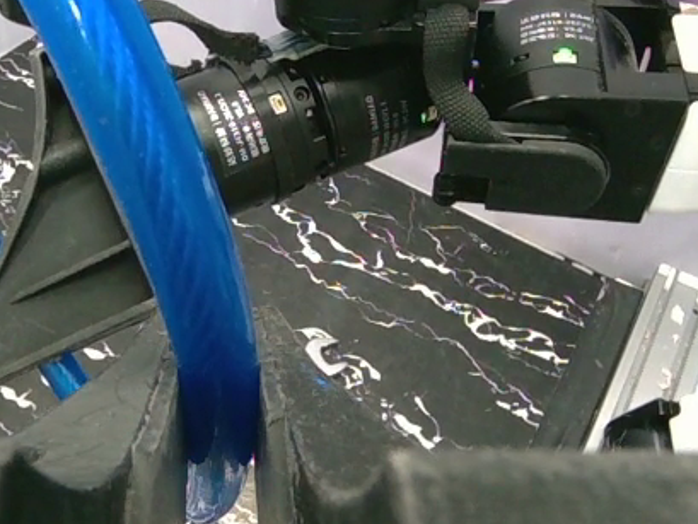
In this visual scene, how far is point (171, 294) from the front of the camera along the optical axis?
9.5 centimetres

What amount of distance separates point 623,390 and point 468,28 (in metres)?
0.512

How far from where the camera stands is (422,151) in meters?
0.803

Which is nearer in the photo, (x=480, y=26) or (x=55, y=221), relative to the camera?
(x=55, y=221)

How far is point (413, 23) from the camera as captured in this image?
0.246 m

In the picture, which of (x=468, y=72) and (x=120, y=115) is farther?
(x=468, y=72)

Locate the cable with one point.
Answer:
(205,326)

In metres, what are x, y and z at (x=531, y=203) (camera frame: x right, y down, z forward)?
(0.062, -0.020, 0.268)

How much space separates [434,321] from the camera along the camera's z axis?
0.688m

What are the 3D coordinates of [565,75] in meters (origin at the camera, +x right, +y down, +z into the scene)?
(0.070, -0.062, 0.254)

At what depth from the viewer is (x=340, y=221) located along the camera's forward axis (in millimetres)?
743

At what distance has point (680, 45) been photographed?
0.264 m

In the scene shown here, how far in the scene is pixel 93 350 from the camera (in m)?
0.581

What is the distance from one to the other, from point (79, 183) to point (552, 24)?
175 mm

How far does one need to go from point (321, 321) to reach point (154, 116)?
0.587 metres

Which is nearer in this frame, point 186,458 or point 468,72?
point 186,458

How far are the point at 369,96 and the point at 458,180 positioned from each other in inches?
1.70

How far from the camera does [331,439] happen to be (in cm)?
8.2
